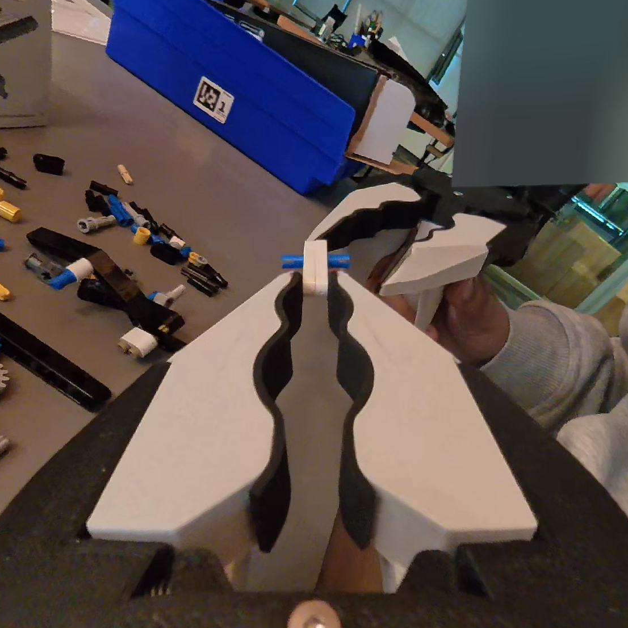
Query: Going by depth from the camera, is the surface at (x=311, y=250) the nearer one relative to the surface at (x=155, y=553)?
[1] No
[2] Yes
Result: 1
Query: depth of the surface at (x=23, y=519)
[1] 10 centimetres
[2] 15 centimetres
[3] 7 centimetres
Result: 3
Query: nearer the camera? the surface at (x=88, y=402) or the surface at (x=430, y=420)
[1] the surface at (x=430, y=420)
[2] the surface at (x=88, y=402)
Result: 1
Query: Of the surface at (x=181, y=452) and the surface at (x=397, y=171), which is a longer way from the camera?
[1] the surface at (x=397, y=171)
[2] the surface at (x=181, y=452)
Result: 1
